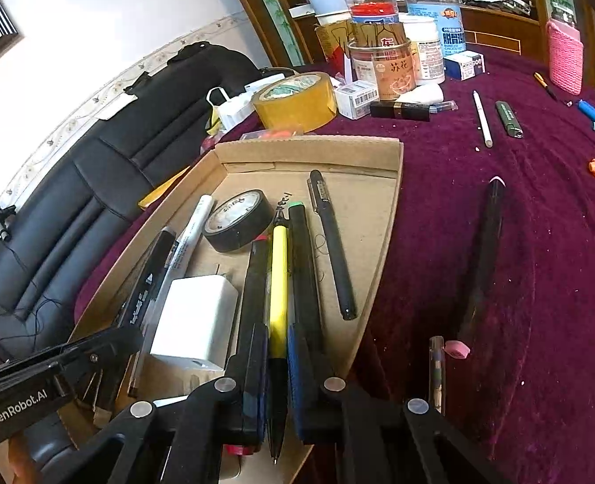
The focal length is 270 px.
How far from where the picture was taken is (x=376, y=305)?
0.525 ft

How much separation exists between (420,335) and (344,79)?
1.210 ft

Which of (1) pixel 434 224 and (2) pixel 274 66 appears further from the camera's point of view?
(2) pixel 274 66

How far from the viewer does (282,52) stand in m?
1.401

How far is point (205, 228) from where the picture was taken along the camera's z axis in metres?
0.209

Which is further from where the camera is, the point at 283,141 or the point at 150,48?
the point at 150,48

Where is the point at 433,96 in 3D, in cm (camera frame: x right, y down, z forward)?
(17.0, -18.0, 26.9)

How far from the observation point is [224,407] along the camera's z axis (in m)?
0.067

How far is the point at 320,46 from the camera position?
1172 mm

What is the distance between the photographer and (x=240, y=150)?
0.274 m

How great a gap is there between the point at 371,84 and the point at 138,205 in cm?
94.6

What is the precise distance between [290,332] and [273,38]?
5.780 ft

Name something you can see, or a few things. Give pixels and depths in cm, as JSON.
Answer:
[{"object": "small pink eraser", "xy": [457, 350], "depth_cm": 11.5}, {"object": "slim yellow-and-black pen", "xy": [278, 291], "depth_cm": 14.0}, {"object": "loose black pen", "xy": [483, 260], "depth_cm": 14.2}]

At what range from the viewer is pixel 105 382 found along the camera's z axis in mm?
129

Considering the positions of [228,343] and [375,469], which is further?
[228,343]

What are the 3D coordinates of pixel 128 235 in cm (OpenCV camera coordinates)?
(-21.8, -1.1, 30.4)

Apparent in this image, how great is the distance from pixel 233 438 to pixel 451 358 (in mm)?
122

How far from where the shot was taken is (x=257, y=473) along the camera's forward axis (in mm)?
104
